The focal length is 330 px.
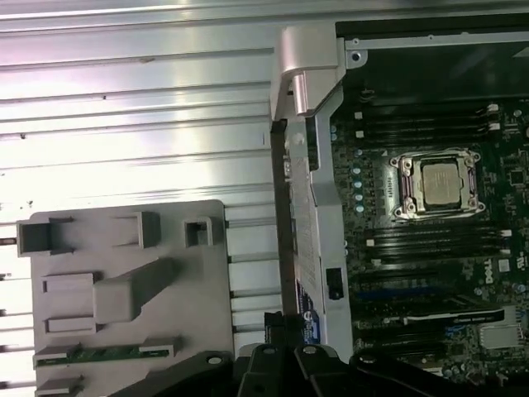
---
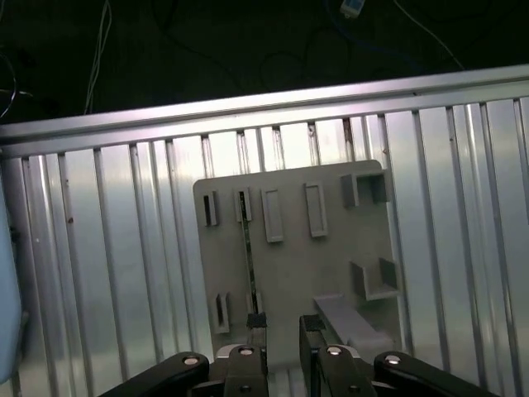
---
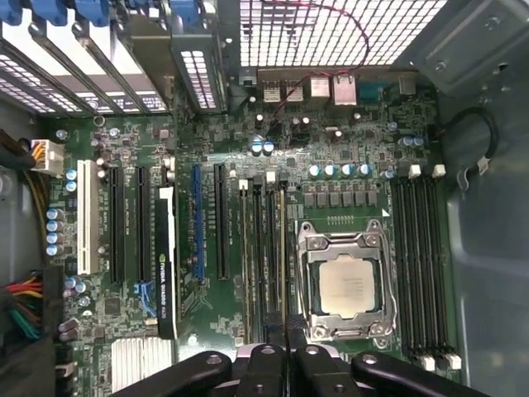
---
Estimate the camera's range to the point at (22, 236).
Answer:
About 23.2 cm.
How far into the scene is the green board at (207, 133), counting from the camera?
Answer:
About 26.5 cm.
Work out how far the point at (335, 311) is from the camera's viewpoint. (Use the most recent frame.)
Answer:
About 25.2 cm.
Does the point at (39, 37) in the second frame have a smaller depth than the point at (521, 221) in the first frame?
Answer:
No.
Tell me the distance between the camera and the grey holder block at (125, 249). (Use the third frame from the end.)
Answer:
About 36.0 cm.
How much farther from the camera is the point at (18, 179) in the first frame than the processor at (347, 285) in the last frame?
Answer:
11.6 cm.
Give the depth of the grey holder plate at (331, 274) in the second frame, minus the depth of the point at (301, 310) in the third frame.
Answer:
10.1 cm.
